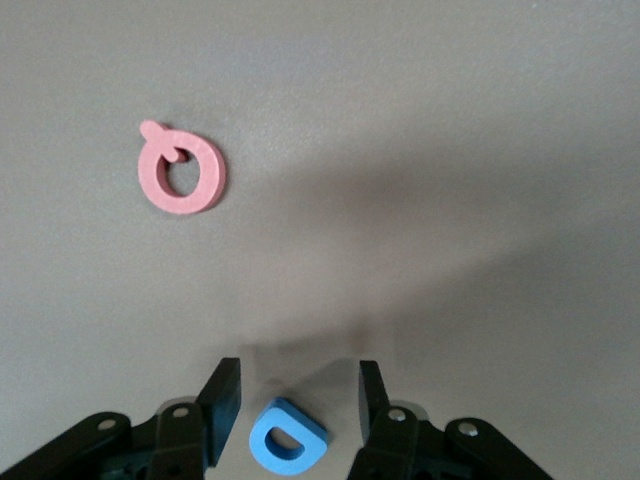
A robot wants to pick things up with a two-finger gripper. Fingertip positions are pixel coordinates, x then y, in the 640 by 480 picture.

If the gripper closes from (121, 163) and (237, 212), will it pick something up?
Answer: Yes

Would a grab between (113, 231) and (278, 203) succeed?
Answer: No

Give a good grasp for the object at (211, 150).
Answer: [[177, 92], [187, 239]]

